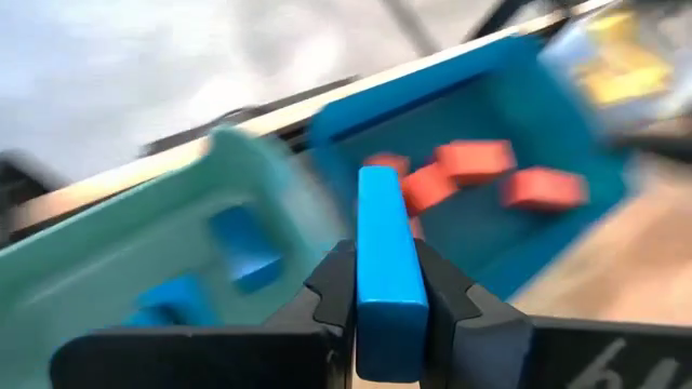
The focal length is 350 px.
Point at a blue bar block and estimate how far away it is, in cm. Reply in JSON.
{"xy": [393, 298], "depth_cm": 7.1}
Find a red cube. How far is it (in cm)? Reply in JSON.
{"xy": [544, 189], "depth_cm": 32.7}
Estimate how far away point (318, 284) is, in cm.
7.5
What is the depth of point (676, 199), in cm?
42.0
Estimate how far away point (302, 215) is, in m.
0.239
